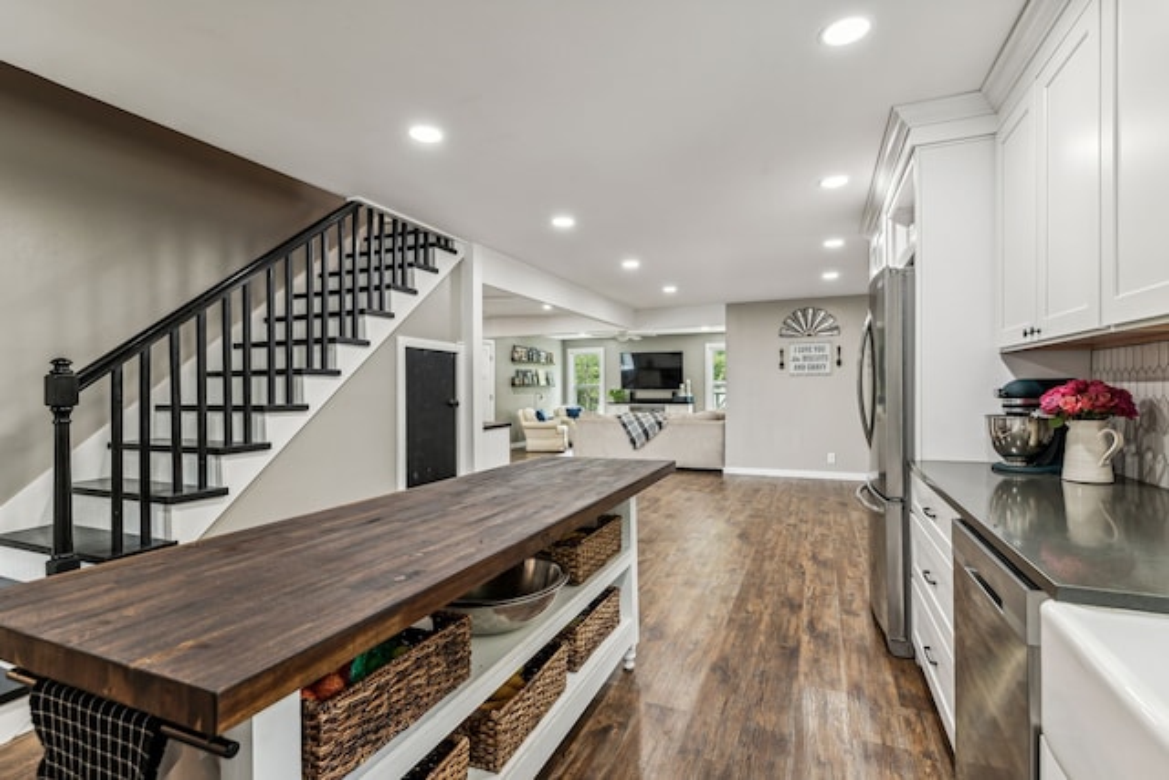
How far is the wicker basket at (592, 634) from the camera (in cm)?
214.3
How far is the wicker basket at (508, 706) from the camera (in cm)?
156.9
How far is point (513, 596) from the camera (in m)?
1.611
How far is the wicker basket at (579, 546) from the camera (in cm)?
208.0
